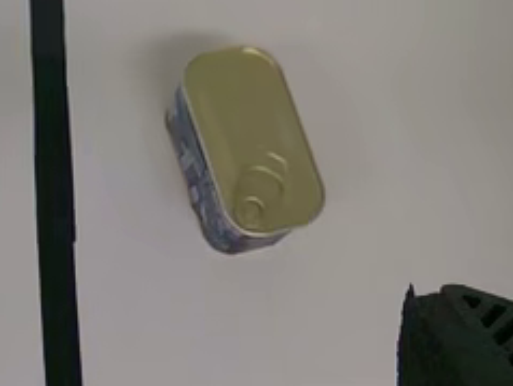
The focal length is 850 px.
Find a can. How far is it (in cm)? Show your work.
Location: (236, 128)
Opposite edges: (209, 52), (273, 244)
Apparent size = √((273 - 209)² + (244 - 52)²) = 202 px
Actual size ≈ 10.4 cm
Distance from the camera = focal length · actual size / apparent size = 850 · 10.4 / 202 = 43.8 cm
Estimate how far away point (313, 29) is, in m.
0.512
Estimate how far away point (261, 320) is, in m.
0.453
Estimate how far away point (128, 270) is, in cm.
44.2
